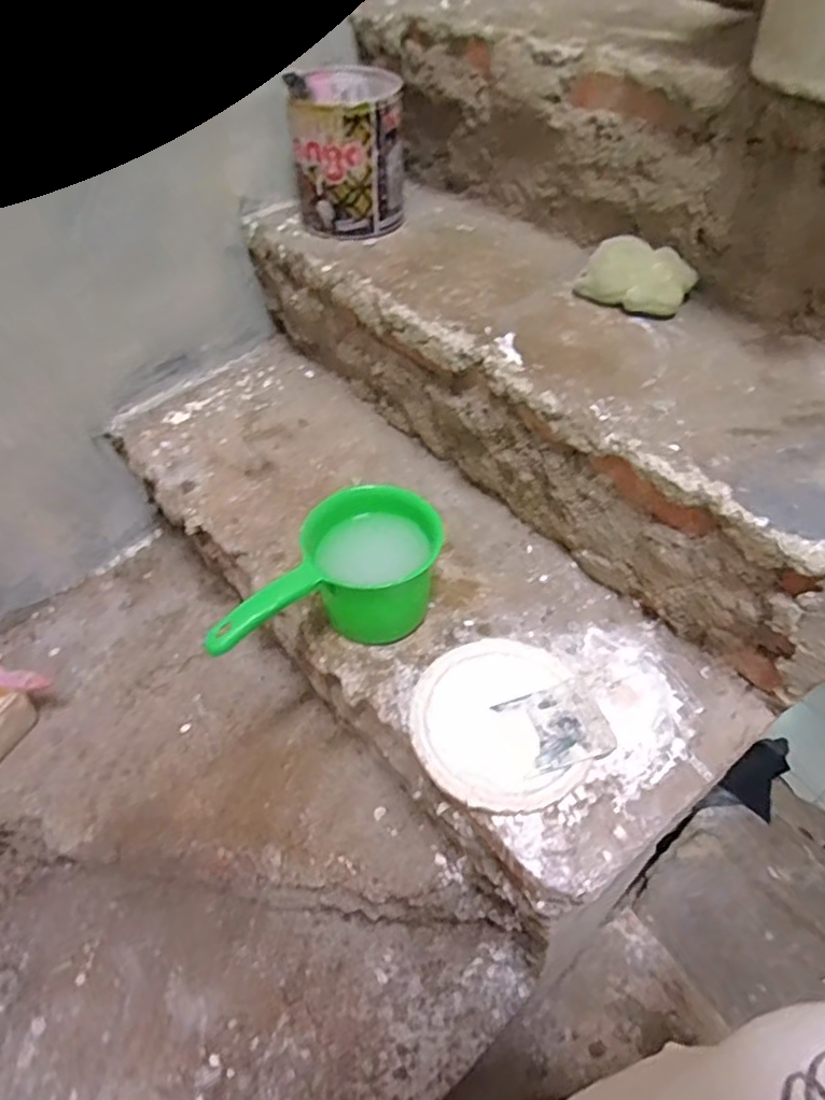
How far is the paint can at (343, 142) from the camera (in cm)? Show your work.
Edge pixels: (343, 65), (343, 239)
Actual span ≈ 22.5 cm
Span in the image = 239 - 65 = 174 px
Focal length ≈ 650 px
Depth = focal length * actual span / span in the image = 650 * 22.5 / 174 = 84.1 cm
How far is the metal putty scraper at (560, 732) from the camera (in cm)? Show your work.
Edge pixels: (490, 706), (615, 749)
Actual span ≈ 12.6 cm
Span in the image = sqrt((615 - 490)^2 + (749 - 706)^2) = 132 px
Depth = focal length * actual span / span in the image = 650 * 12.6 / 132 = 62.0 cm
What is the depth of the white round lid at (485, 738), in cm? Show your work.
Edge pixels: (418, 760), (592, 761)
Actual span ≈ 16.8 cm
Span in the image = sqrt((592 - 418)^2 + (761 - 760)^2) = 174 px
Depth = focal length * actual span / span in the image = 650 * 16.8 / 174 = 62.8 cm
